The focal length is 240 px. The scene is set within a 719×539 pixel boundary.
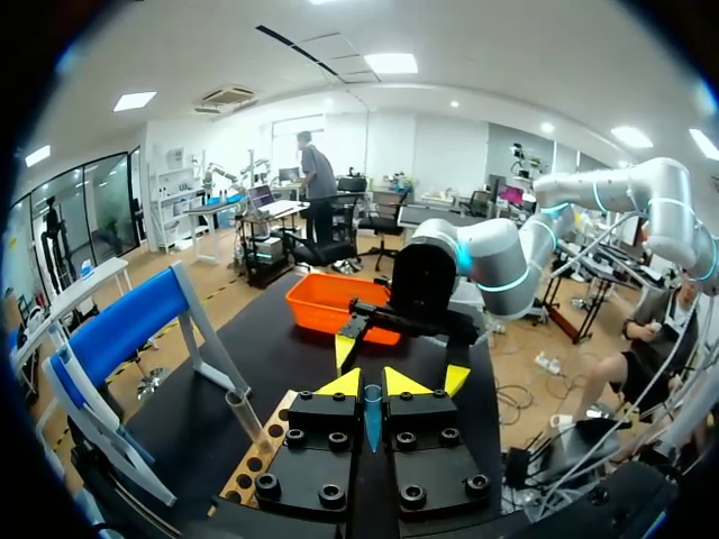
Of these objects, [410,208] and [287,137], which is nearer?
[410,208]

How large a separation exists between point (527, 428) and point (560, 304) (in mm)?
1886

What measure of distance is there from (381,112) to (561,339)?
5.111m

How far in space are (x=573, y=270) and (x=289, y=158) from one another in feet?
21.541

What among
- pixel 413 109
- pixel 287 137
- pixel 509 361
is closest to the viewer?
pixel 509 361

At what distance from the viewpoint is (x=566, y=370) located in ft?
4.369

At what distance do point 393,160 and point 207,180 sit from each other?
3.725 meters

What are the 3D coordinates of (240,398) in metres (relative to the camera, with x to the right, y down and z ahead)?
(-0.125, 0.112, 0.185)

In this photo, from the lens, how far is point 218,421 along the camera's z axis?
315 mm

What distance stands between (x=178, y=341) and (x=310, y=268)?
1651 millimetres

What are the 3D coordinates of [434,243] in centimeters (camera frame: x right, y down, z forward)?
(6.4, -3.9, 23.6)

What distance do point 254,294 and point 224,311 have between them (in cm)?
36.9

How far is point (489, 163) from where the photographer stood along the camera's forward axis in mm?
4230

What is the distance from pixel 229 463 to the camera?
0.250m

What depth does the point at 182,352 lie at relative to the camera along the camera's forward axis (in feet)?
4.352

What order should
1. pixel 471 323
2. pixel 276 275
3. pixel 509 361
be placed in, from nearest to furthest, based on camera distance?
1. pixel 471 323
2. pixel 509 361
3. pixel 276 275

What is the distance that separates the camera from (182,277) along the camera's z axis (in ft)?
0.914

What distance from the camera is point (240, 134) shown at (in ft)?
14.027

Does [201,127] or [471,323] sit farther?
[201,127]

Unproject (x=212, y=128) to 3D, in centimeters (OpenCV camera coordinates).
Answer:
(-338.5, -327.2, 345.6)

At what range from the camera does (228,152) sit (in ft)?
13.546

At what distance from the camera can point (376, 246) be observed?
3343 mm

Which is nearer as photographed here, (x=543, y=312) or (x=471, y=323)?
(x=471, y=323)
